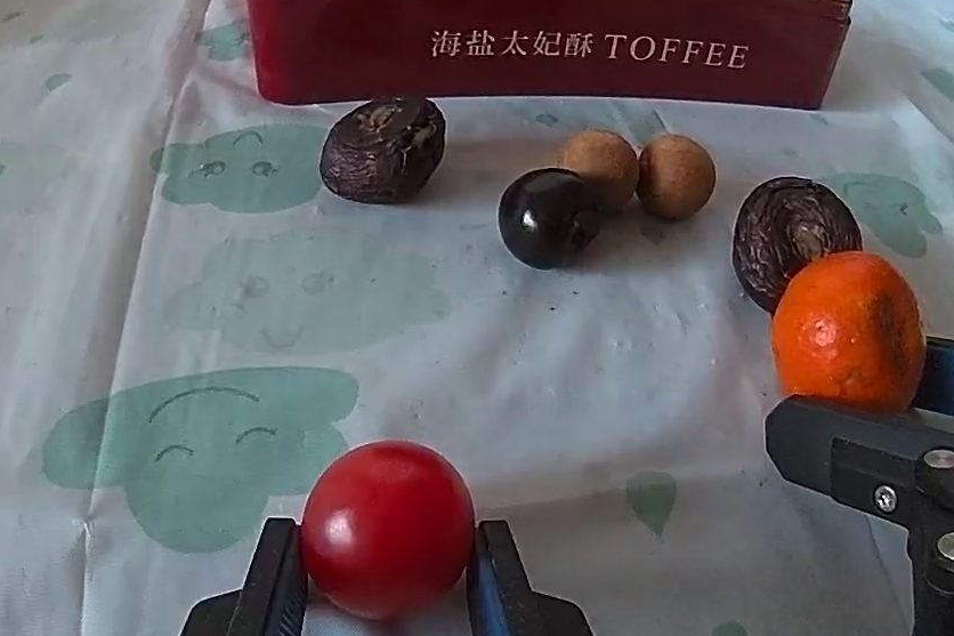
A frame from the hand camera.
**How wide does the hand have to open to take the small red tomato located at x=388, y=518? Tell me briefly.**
2.8 centimetres, roughly.

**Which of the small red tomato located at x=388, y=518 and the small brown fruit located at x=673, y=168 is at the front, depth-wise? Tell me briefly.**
The small red tomato, by the look of it.

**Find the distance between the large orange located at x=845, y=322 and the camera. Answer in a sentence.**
I'd say 12.5 centimetres.

